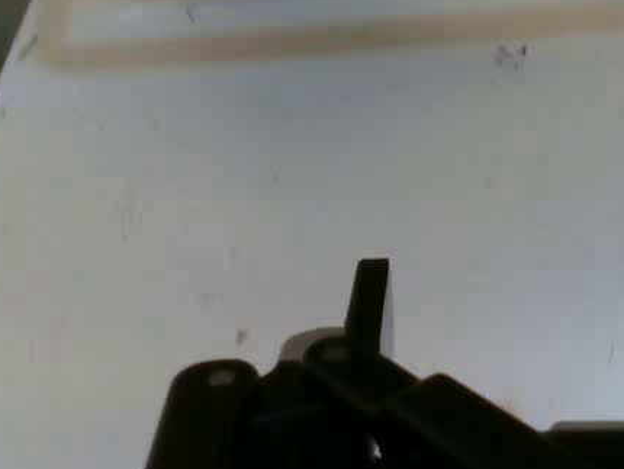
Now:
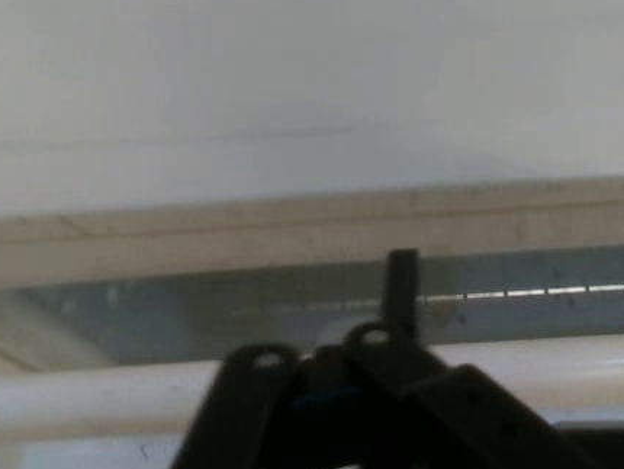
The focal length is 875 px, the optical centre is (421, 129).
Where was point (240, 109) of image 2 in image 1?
out of view
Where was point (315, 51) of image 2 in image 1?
out of view
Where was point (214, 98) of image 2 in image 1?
out of view
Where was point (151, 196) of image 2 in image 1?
out of view
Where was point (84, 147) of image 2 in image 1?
out of view
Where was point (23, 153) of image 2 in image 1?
out of view
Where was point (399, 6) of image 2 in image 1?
out of view
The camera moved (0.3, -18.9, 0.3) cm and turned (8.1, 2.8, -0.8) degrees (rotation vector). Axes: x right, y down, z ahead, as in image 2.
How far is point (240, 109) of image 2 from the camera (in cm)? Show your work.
Match in image 1: out of view, so can't triangulate
Depth by eye: about 27.5 cm
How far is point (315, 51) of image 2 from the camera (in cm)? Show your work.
Match in image 1: out of view, so can't triangulate
Depth by eye: about 28.3 cm
